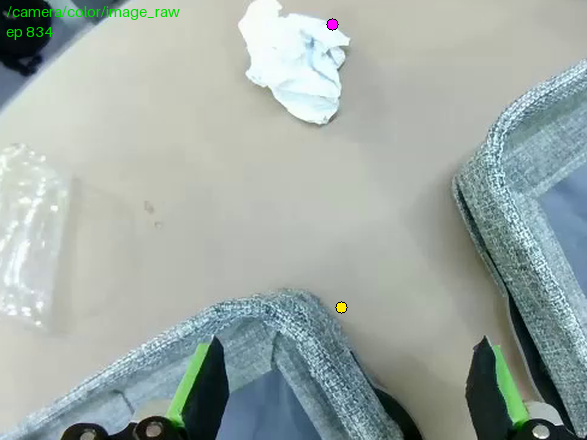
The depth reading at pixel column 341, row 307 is 23.4 cm.
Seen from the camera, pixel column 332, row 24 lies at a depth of 26.2 cm.
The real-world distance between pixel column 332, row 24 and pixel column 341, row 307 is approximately 17.6 cm.
